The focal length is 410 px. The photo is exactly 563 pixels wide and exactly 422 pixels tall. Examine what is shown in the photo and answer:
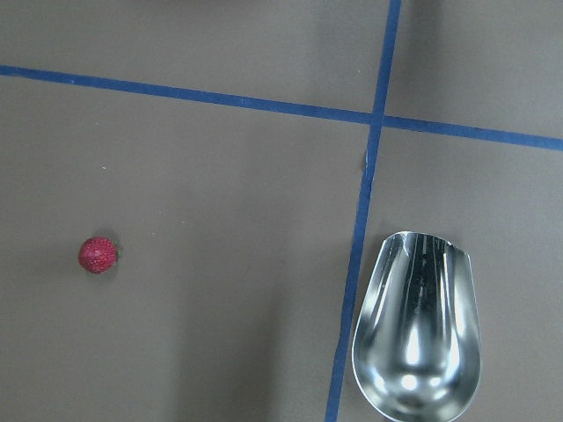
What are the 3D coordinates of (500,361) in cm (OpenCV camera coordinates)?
(18.3, 12.7, 33.9)

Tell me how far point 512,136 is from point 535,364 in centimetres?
19.2

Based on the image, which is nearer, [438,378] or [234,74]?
[438,378]

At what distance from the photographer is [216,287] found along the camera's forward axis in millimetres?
361

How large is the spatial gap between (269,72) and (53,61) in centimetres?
20.8

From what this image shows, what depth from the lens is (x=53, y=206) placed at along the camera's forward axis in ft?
1.24

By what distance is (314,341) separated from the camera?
35.2 centimetres

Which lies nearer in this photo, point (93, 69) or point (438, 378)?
point (438, 378)

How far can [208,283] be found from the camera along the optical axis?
1.188 feet

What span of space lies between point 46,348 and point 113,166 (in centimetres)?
17.7

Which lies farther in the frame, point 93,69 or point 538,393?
point 93,69

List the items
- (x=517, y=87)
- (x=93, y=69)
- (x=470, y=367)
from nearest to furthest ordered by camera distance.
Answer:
(x=470, y=367)
(x=517, y=87)
(x=93, y=69)

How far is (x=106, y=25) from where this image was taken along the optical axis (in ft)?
1.26

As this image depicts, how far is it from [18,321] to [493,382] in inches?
16.68

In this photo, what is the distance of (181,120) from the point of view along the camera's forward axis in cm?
37.3

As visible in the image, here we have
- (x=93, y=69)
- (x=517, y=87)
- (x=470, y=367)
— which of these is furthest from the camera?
(x=93, y=69)

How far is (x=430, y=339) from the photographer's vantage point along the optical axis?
328mm

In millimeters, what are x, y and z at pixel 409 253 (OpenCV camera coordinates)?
(106, 37, 340)

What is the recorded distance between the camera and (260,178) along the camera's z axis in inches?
14.34

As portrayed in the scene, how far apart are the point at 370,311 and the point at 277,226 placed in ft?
0.35

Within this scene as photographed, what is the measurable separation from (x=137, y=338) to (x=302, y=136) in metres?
0.23

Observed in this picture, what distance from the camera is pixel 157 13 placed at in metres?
0.38

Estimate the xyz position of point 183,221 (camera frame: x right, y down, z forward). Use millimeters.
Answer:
(-90, 10, 367)
